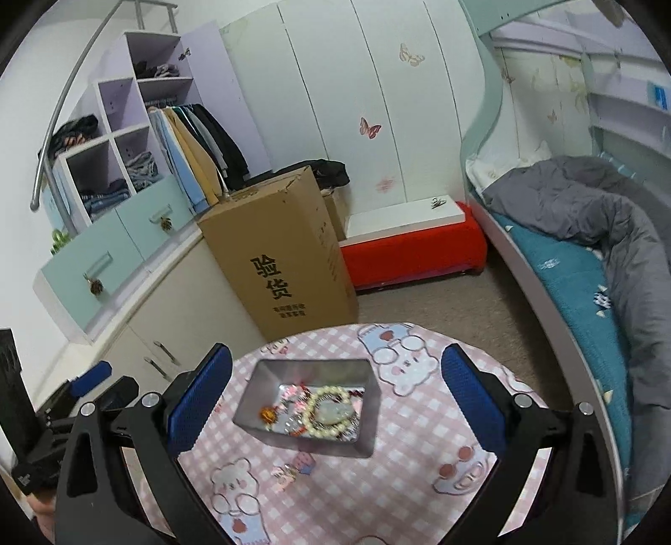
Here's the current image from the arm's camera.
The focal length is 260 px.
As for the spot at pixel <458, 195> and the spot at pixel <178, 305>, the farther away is the spot at pixel <458, 195>.
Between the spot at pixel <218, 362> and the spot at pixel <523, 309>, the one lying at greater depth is the spot at pixel <523, 309>.
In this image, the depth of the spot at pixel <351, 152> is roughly 1371 mm.
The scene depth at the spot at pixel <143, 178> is 820 mm.
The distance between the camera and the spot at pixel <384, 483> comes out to 193 mm.
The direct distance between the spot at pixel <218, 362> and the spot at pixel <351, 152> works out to 1472 mm.
